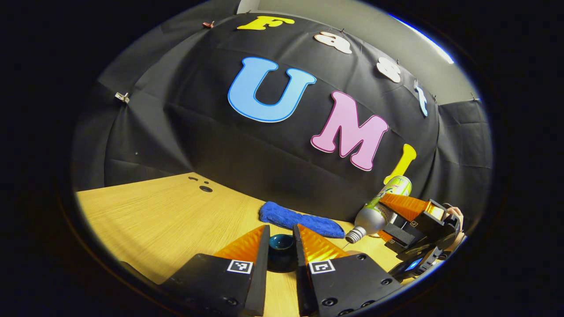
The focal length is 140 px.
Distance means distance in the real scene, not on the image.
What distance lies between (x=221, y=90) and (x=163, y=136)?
350mm

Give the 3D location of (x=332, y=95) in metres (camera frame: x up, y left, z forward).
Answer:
(0.339, -0.225, 0.528)

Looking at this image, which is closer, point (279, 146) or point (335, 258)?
point (335, 258)

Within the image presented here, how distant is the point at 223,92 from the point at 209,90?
0.228 feet

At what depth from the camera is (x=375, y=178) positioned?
583 millimetres

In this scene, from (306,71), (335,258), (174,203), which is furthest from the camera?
(306,71)

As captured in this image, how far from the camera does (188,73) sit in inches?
16.74

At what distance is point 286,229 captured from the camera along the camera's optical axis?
0.403 metres

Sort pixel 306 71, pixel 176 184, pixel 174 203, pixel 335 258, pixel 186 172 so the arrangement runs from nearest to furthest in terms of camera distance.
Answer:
pixel 335 258 → pixel 174 203 → pixel 176 184 → pixel 306 71 → pixel 186 172

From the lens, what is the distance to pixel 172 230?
7.35 inches

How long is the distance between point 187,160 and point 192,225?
1.360 feet

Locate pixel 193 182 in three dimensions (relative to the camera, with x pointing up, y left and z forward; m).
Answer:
(-0.089, 0.362, 0.500)

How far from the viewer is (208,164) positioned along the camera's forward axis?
1.830ft

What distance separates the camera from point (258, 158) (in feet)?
1.817

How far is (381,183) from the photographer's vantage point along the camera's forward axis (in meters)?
0.588

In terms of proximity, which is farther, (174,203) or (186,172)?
(186,172)

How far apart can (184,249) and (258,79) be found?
2.135ft

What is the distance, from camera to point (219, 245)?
21.7 cm

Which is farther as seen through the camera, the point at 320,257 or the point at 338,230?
the point at 338,230

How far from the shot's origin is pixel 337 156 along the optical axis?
1.838ft

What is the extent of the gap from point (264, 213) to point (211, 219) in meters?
0.175

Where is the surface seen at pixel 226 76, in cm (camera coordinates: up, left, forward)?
(41.7, 23.0, 45.7)

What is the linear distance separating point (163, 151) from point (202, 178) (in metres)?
0.247
